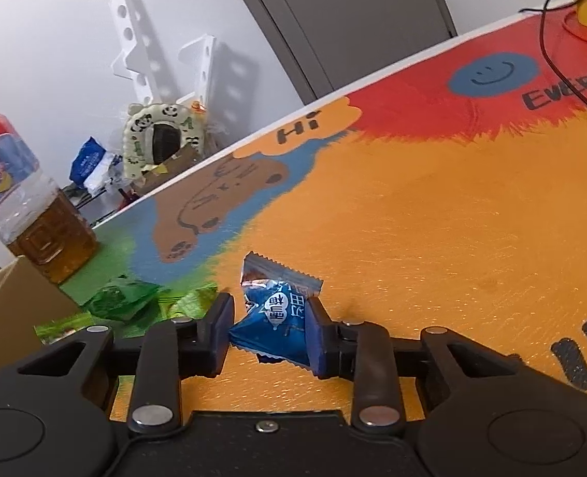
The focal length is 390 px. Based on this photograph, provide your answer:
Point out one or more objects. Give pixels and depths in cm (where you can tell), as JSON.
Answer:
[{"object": "black cable", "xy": [567, 77]}, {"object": "dark-blue snack packet", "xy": [277, 316], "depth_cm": 13.1}, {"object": "dark green packet", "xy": [122, 303], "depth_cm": 27.7}]

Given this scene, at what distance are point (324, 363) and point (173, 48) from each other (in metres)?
1.828

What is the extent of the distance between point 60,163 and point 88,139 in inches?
10.51

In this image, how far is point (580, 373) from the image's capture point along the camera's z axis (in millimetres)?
118

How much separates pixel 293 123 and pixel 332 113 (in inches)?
2.05

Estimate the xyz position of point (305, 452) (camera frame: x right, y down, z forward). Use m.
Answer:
(0.002, 0.032, 0.052)

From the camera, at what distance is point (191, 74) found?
1645 mm

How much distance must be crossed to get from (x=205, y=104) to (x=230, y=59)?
259 millimetres

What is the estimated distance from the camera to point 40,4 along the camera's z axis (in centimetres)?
134.0

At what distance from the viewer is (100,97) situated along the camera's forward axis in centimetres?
169.2

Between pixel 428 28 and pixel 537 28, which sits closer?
pixel 537 28

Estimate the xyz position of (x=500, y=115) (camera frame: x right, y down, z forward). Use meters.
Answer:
(0.161, -0.091, 0.257)

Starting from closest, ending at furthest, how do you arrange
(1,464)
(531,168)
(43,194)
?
(1,464) → (531,168) → (43,194)

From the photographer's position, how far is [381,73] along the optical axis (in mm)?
422

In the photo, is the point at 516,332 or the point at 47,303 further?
the point at 47,303

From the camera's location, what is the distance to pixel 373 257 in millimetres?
226

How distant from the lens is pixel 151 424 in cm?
5.5

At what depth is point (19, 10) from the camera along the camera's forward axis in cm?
133.2
